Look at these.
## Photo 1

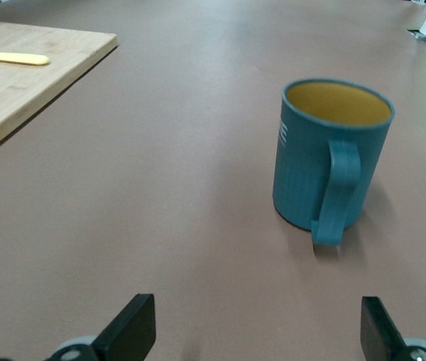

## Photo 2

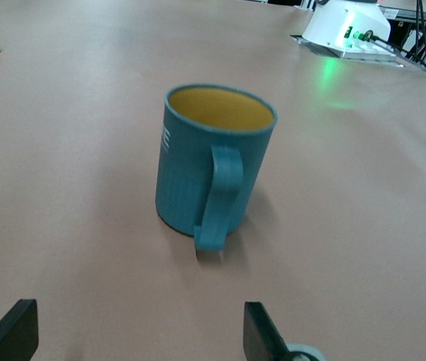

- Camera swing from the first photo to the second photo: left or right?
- Right.
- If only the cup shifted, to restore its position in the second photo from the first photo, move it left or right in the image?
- Left.
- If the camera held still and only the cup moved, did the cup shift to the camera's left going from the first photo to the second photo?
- Yes.
